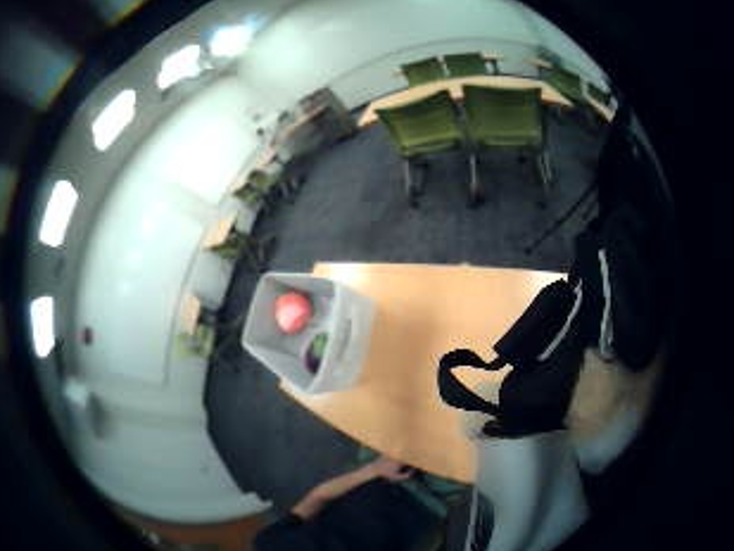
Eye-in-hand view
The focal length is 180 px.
Of pixel [371, 146] and pixel [424, 407], the one in front from the camera's view is pixel [424, 407].
As the crow flies, pixel [471, 298] to pixel [476, 279] is 0.04 m.
Pixel [167, 309] has a depth from the camera of 1.48 m.
The estimated depth of pixel [476, 279] from the camera is 0.39 m.
Comparing pixel [229, 127] with pixel [167, 219], the nearer to the camera is pixel [167, 219].
From where the picture was taken, pixel [471, 298] is about 0.38 m away.
